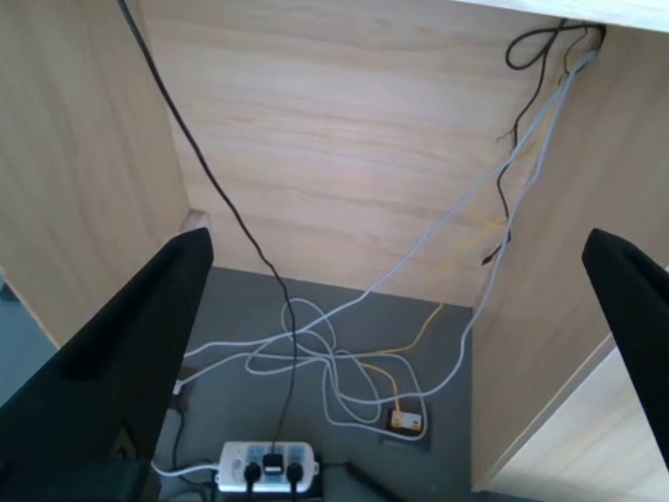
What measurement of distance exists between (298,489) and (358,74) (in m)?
0.722

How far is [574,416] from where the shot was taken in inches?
25.36

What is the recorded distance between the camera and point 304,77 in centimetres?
80.9

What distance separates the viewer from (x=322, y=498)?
2.956 feet

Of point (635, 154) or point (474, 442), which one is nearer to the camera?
point (635, 154)

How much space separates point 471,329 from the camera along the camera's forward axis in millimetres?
1117

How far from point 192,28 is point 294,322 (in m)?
0.639

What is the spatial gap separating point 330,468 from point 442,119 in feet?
2.280

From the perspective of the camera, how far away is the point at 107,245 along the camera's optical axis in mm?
1001

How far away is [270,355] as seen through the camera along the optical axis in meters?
1.070

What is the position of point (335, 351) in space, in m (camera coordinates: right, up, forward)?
(0.003, -0.228, 1.084)

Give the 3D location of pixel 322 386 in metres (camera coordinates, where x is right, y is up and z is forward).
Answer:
(-0.026, -0.294, 1.032)

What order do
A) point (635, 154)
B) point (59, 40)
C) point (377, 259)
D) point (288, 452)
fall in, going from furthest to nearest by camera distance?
point (377, 259) → point (288, 452) → point (59, 40) → point (635, 154)

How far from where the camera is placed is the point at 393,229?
40.48 inches

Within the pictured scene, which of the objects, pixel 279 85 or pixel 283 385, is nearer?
pixel 279 85

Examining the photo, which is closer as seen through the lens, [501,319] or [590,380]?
[590,380]

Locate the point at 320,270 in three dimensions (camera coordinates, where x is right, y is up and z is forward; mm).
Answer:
(-33, -49, 1167)

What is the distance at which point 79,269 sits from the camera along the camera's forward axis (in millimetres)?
957

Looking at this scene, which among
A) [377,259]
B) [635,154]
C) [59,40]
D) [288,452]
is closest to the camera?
[635,154]

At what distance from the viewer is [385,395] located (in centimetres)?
102.8

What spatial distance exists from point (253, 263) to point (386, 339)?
1.243ft

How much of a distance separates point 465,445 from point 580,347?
0.477 metres

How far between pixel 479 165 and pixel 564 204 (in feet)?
0.659
